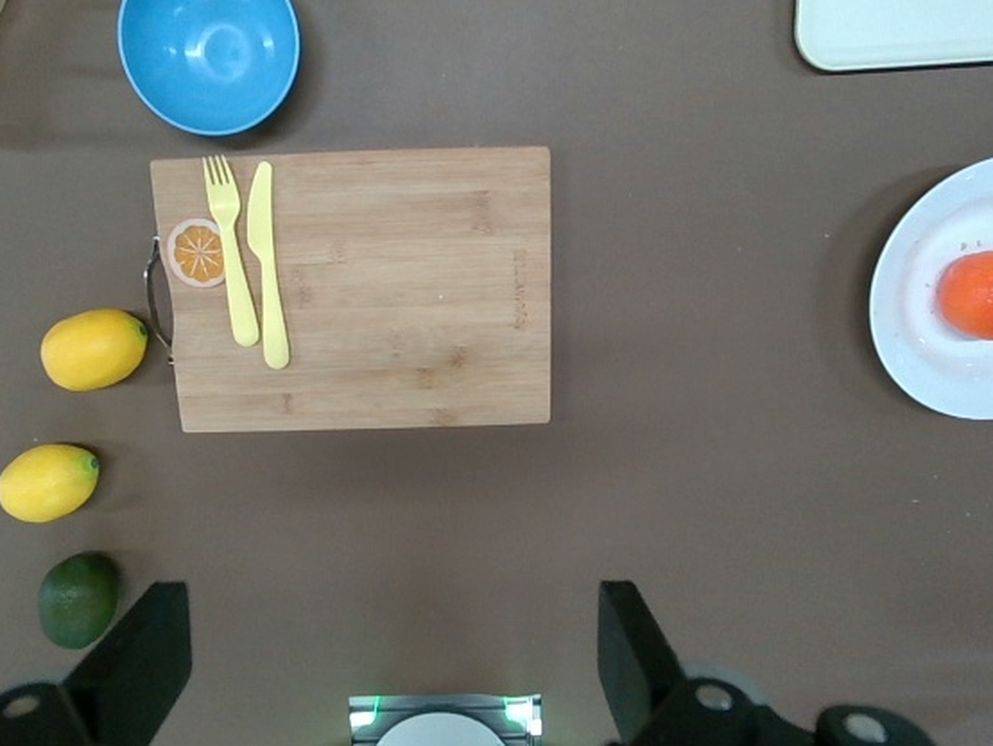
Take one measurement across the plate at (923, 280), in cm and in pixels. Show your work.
Real size ~ 19.8 cm
Edge pixels: (938, 183), (938, 411)
Size in pixels = 411 - 183 = 228 px
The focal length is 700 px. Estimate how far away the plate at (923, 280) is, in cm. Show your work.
Depth = focal length * real size / size in pixels = 700 * 19.8 / 228 = 60.8 cm
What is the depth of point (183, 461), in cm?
63.9
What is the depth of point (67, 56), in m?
0.563
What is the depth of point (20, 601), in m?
0.673
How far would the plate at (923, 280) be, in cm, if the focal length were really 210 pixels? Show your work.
Depth = focal length * real size / size in pixels = 210 * 19.8 / 228 = 18.2 cm
